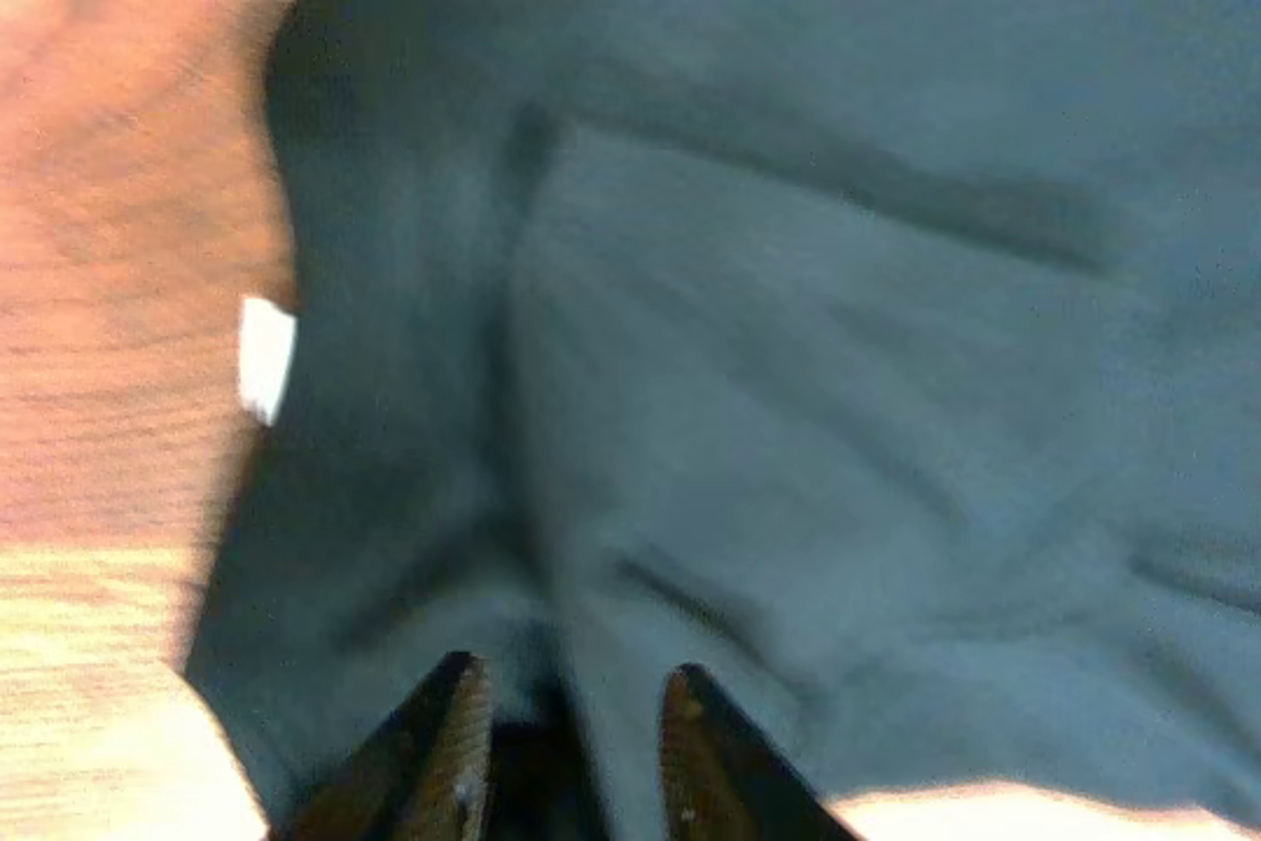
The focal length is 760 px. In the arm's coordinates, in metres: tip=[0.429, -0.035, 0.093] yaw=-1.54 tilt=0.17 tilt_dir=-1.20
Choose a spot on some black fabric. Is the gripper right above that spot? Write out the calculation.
Black fabric: at (806, 395)
Spot straight below the gripper: (511, 409)
Gap right in the picture ≈ 0.076 m
Gap up in the picture ≈ 0.000 m
Picture right, in the arm's axes = (cos(yaw), sin(yaw)) = (cos(-1.54), sin(-1.54)) = (0.031, -1.000)
Picture up, in the arm's axes = (-sin(yaw), cos(yaw)) = (1.000, 0.031)
Move = gap right * picture right + gap up * picture up = 0.076 * (0.031, -1.000) + 0.000 * (1.000, 0.031) = (0.002, -0.076) m
Goal = tip + move = (0.429, -0.035) + (0.002, -0.076) = (0.431, -0.111) m
Distance to move = sqrt(0.002^2 + (-0.076)^2) = 0.076 m
Lined up (within 0.02 m)? 0.076 >= 0.02, so no
